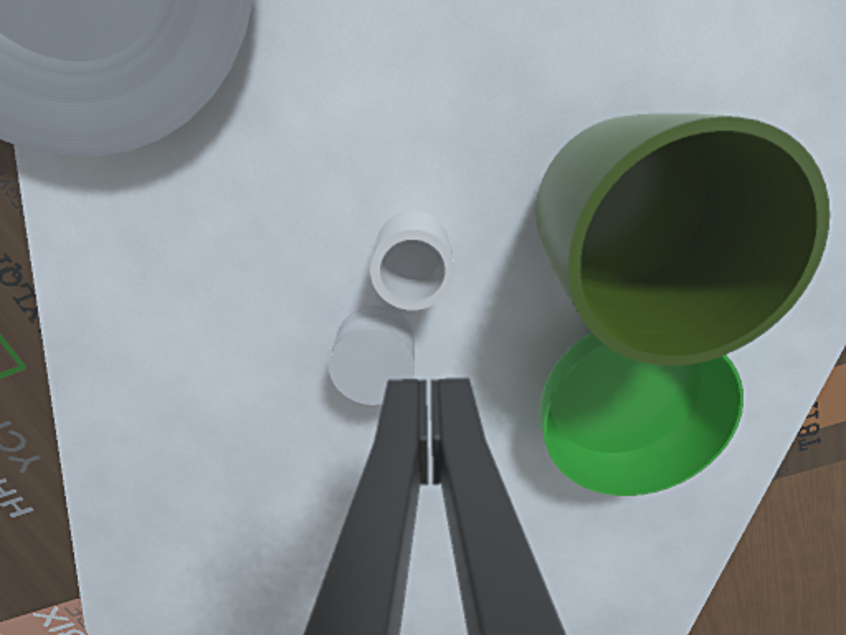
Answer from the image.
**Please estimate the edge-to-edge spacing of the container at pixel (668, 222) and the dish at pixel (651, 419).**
1 cm

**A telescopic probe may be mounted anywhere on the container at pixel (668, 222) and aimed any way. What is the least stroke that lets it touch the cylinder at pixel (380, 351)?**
6 cm

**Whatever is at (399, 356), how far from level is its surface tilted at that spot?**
1°

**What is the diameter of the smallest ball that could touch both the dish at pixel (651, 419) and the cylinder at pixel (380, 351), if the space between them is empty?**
6 cm

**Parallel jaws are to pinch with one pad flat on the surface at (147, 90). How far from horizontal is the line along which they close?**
74°

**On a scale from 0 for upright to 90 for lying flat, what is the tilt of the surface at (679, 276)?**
5°

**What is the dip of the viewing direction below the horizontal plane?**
66°

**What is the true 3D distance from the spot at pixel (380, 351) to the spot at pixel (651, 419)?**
14 cm

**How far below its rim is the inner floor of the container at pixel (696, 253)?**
6 cm

